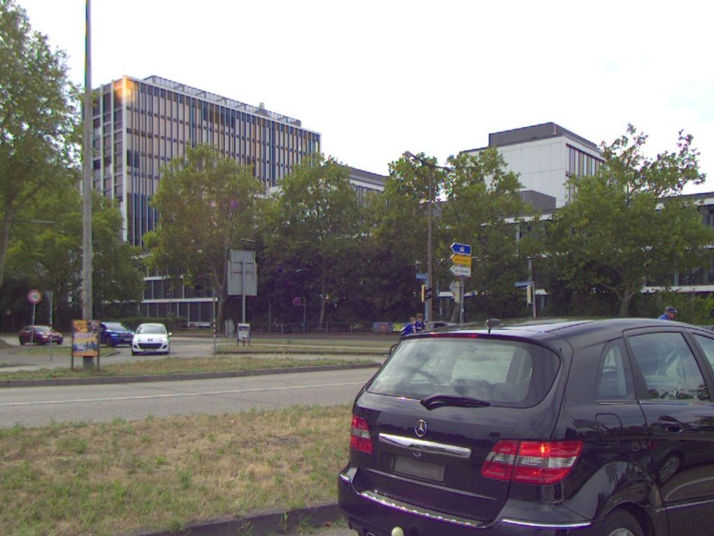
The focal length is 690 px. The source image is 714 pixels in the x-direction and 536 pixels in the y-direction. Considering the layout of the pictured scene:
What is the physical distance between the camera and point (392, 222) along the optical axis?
48473mm

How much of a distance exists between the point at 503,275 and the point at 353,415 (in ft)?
150

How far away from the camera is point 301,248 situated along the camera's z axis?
202ft

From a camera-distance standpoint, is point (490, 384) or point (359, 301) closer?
point (490, 384)

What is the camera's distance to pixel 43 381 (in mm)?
14706

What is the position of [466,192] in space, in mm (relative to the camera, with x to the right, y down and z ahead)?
(7101, -4674, 46078)

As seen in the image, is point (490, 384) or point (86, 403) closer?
point (490, 384)

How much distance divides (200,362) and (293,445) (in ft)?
42.0

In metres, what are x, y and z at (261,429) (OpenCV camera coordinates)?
(-1.07, 1.73, 7.58)

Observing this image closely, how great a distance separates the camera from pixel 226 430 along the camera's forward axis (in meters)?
7.41

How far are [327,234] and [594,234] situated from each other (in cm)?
2012

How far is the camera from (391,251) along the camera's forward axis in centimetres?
5490

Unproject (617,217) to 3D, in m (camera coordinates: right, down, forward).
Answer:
(15.59, -2.85, 42.36)

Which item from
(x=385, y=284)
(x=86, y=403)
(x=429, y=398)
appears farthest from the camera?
(x=385, y=284)

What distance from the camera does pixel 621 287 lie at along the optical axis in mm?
44000

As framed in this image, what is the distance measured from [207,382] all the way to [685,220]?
3334cm

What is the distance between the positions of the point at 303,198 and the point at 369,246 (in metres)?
6.94

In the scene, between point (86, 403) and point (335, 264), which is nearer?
point (86, 403)

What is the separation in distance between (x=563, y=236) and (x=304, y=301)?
22877 millimetres

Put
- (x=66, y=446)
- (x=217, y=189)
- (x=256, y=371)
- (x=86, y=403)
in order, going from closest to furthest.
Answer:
1. (x=66, y=446)
2. (x=86, y=403)
3. (x=256, y=371)
4. (x=217, y=189)

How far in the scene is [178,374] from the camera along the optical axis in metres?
16.9

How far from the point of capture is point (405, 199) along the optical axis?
50.0m

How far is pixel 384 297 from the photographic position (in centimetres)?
5287
